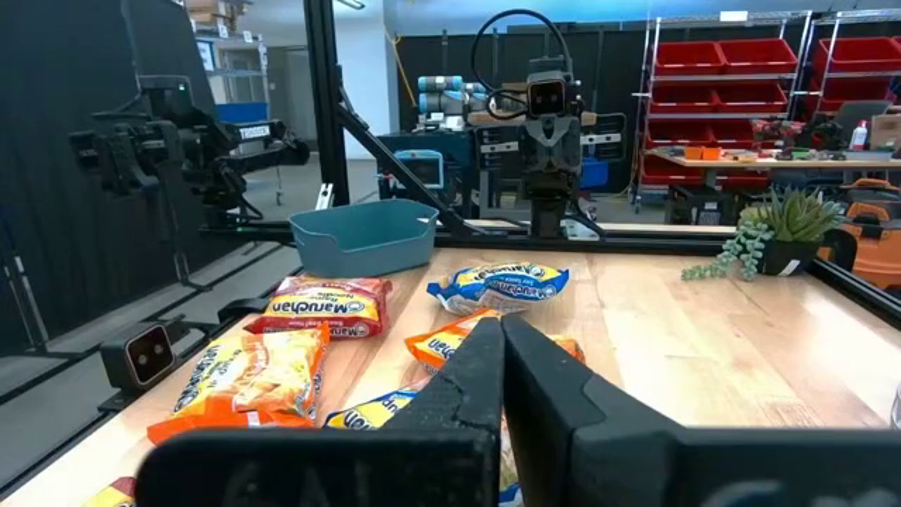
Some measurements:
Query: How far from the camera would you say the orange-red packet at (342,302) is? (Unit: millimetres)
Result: 487 mm
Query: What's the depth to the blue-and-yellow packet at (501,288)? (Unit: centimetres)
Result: 48.3 cm
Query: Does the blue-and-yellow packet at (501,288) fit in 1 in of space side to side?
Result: no
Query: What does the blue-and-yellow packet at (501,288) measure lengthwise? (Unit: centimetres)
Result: 16.0 cm
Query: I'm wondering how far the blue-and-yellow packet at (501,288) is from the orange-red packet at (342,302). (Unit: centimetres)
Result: 17.0 cm
